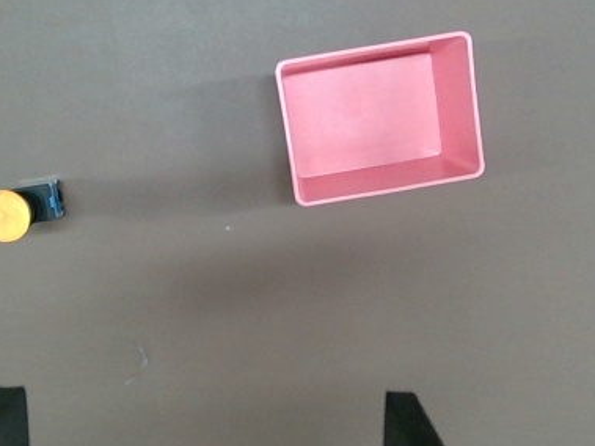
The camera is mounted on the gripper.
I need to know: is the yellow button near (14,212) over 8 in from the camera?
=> yes
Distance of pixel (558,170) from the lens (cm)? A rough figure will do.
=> Along the camera's viewing axis, pixel (558,170) is 55 cm out.
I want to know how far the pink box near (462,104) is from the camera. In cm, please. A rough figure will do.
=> Along the camera's viewing axis, the pink box near (462,104) is 47 cm out.
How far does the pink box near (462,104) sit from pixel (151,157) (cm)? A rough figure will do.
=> The distance from pixel (151,157) to the pink box near (462,104) is 25 cm.
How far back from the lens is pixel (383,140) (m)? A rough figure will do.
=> The depth of pixel (383,140) is 0.52 m.
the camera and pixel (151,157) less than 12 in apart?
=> no
